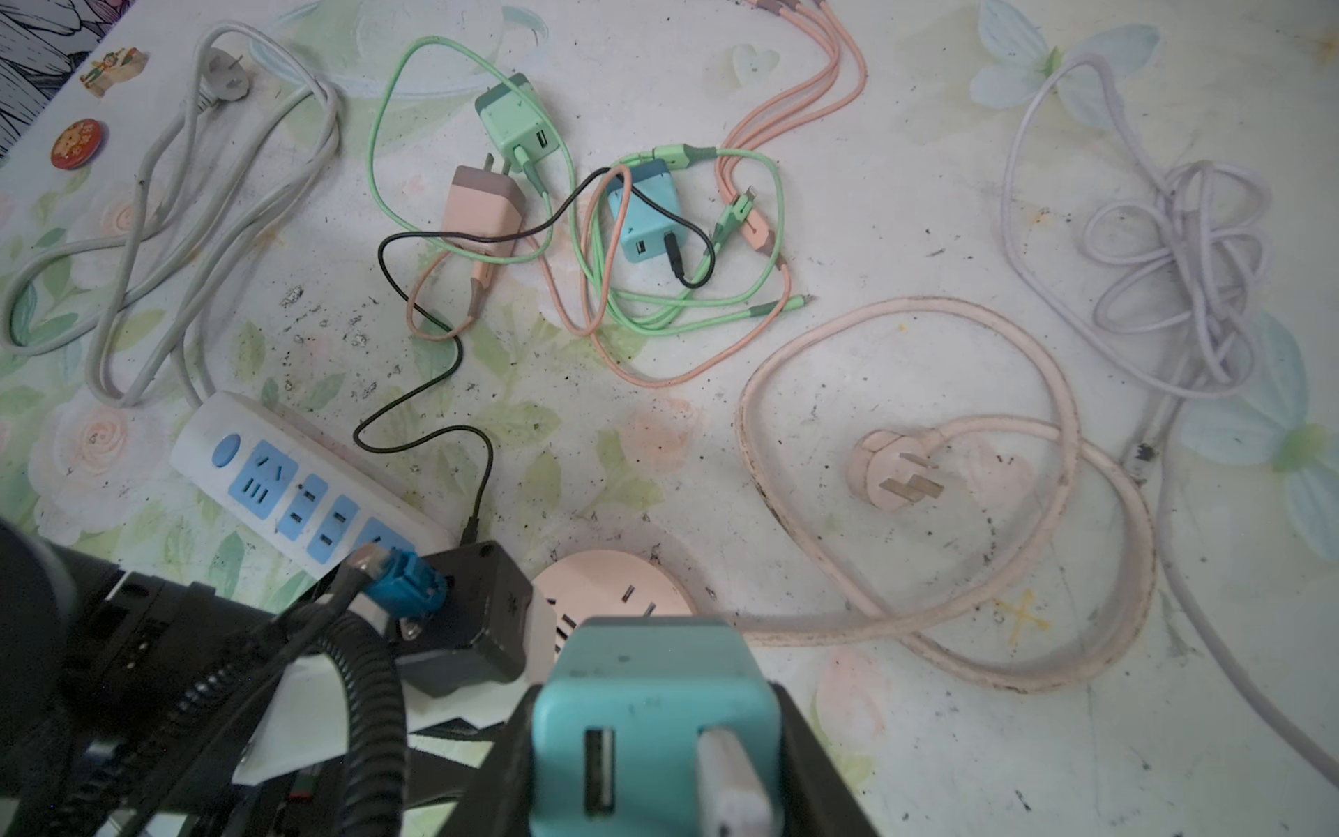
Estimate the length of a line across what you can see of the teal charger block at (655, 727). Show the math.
Real size: about 4.0 cm
Edges: (531, 727), (781, 727)
Size in the image = 781 - 531 = 250 px
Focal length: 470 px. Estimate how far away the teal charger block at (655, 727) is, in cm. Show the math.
Distance from the camera = focal length * real size / size in the image = 470 * 4.0 / 250 = 7.5 cm
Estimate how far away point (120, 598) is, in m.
0.138
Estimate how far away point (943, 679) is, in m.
0.225
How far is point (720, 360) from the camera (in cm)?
27.9
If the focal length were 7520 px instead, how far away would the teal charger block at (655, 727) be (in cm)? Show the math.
Distance from the camera = focal length * real size / size in the image = 7520 * 4.0 / 250 = 120.3 cm
